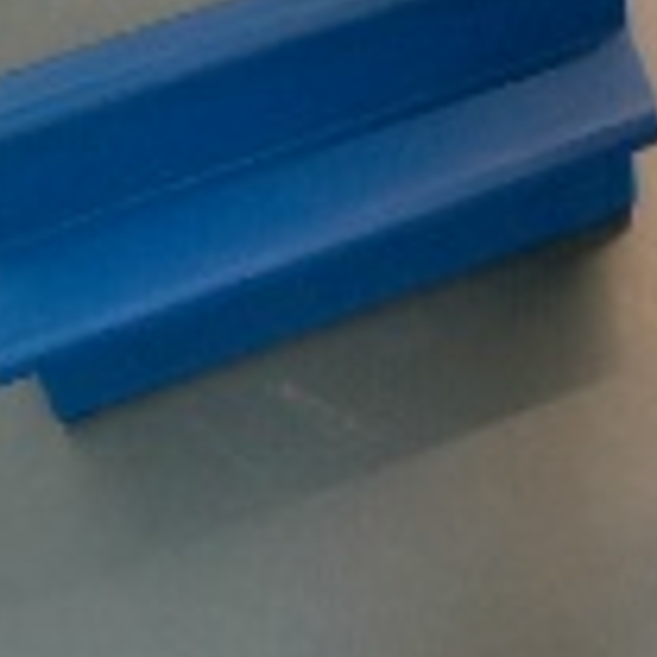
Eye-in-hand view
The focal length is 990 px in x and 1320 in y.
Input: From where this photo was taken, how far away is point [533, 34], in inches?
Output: 5.7 in
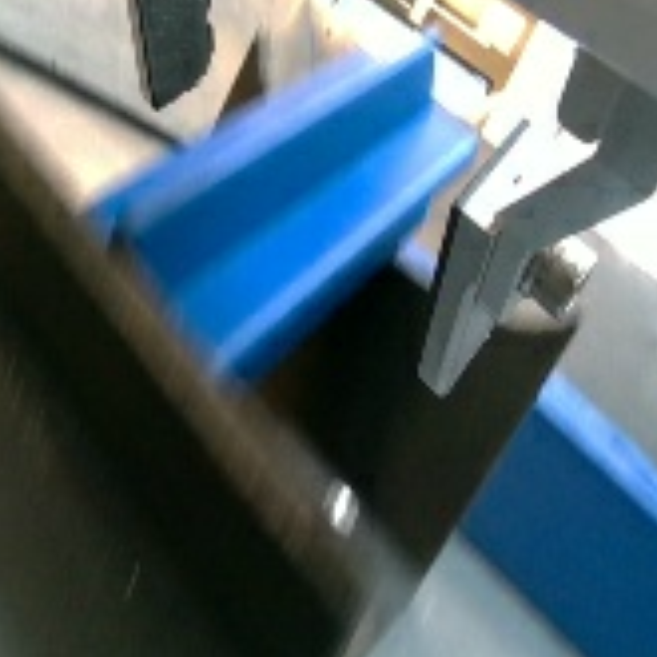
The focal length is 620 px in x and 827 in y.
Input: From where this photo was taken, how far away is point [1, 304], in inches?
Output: 5.5 in
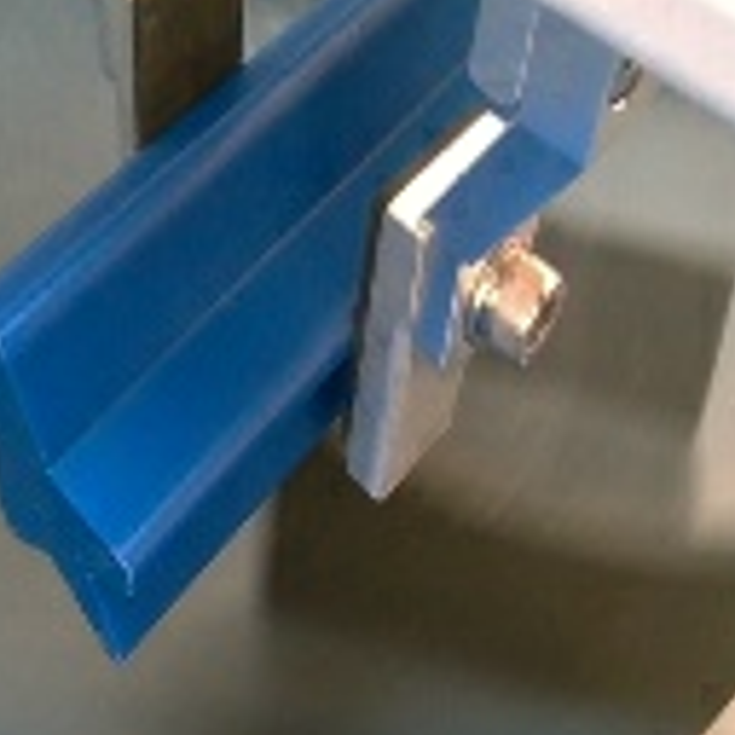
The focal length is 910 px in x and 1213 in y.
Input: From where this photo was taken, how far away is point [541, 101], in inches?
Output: 4.7 in
